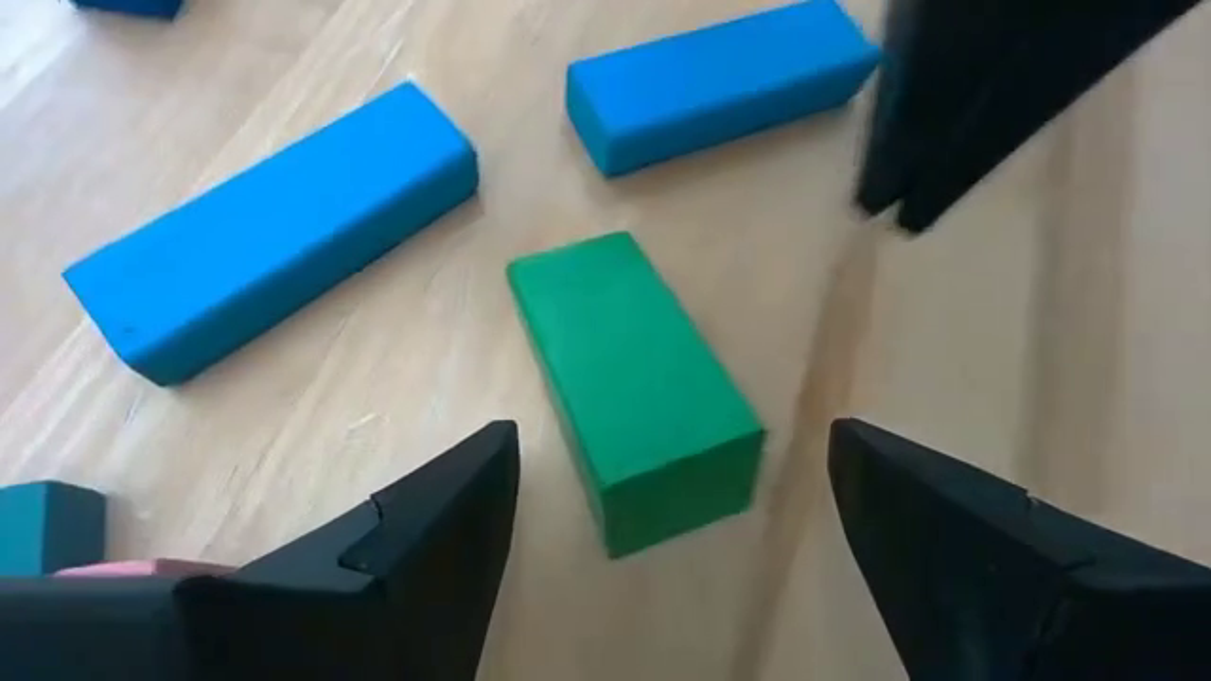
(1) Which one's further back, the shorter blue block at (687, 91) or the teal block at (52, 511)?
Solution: The shorter blue block.
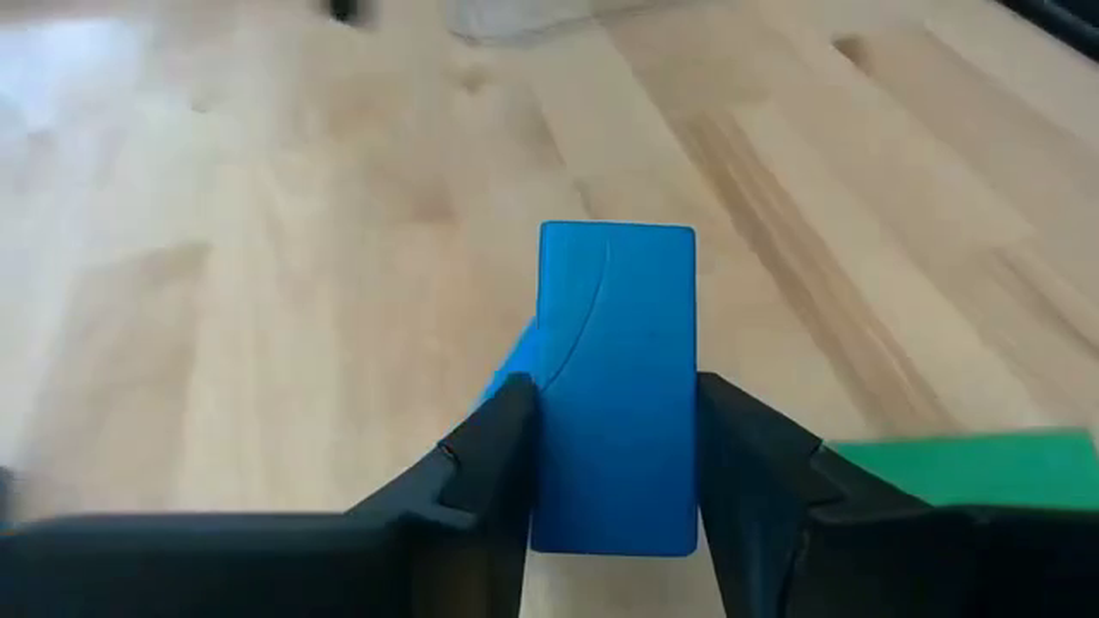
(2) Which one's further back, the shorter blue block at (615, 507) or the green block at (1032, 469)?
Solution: The green block.
